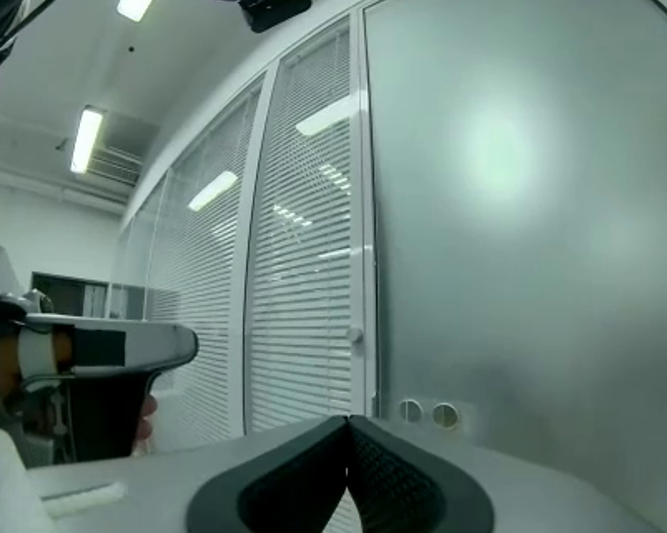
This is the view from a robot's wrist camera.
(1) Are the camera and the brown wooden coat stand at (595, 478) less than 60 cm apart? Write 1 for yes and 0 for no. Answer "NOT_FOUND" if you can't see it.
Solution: NOT_FOUND
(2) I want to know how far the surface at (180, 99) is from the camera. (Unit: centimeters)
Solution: 209.9 cm.
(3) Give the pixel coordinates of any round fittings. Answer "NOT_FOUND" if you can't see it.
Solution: (448, 415)
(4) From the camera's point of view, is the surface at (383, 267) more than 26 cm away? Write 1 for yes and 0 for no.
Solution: 1
